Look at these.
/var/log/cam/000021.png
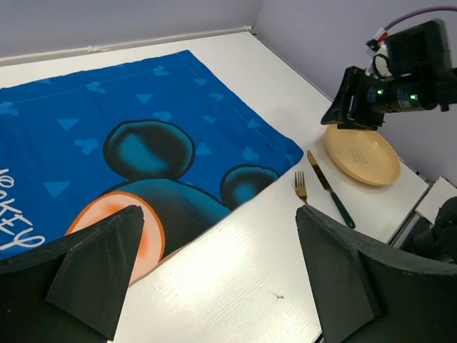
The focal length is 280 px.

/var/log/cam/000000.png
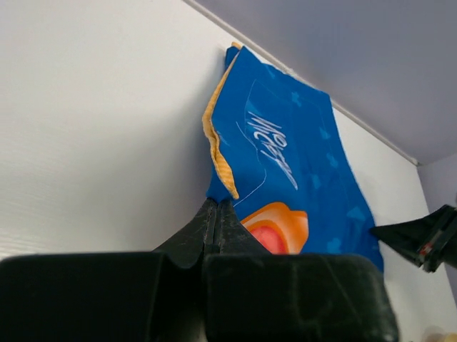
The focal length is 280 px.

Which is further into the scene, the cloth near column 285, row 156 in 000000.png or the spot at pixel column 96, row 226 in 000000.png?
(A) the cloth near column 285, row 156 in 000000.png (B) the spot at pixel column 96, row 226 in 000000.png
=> A
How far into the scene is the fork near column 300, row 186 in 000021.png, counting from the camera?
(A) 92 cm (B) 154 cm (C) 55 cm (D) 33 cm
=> C
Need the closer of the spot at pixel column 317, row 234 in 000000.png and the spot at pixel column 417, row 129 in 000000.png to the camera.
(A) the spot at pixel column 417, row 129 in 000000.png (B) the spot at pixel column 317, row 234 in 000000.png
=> B
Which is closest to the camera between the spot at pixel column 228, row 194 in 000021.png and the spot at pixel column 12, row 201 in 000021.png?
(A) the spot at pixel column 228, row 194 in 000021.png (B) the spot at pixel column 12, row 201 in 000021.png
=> B
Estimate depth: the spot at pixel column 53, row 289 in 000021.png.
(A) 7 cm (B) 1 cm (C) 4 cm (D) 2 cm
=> A
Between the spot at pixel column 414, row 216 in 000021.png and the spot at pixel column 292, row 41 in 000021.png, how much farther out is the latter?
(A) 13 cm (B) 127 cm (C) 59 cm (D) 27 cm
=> D
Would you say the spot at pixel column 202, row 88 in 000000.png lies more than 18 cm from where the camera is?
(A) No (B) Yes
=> B
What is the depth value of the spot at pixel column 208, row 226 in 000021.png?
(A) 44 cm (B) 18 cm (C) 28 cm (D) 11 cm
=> A
